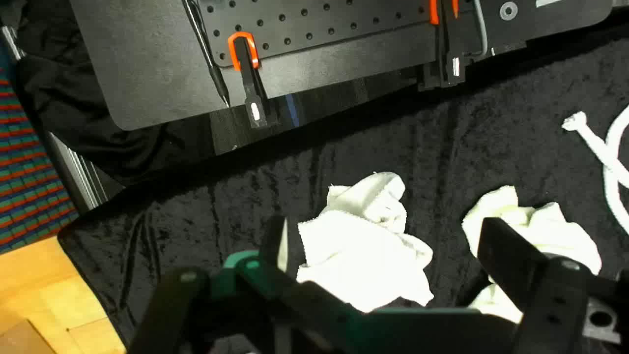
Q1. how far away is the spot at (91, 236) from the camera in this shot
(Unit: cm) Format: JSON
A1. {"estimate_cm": 53.0}

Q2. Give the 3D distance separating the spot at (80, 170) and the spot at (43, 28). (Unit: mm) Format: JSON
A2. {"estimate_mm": 551}

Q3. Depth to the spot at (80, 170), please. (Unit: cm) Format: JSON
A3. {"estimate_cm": 151.5}

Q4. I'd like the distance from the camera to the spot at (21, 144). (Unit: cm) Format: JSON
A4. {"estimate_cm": 130.5}

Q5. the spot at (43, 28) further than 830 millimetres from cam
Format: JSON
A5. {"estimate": true}

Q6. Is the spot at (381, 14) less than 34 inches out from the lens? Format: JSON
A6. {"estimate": true}

